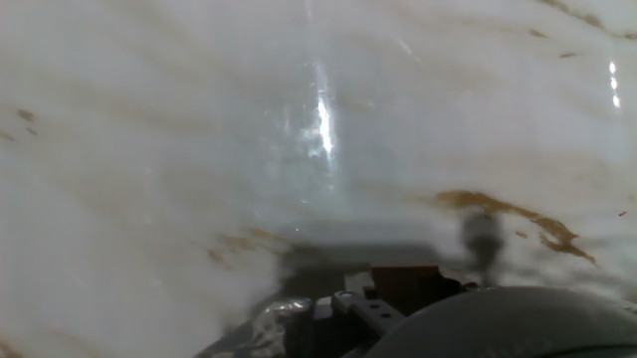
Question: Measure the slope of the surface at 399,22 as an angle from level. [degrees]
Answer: 0°.

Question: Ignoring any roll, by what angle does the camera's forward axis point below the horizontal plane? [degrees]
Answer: 88°.

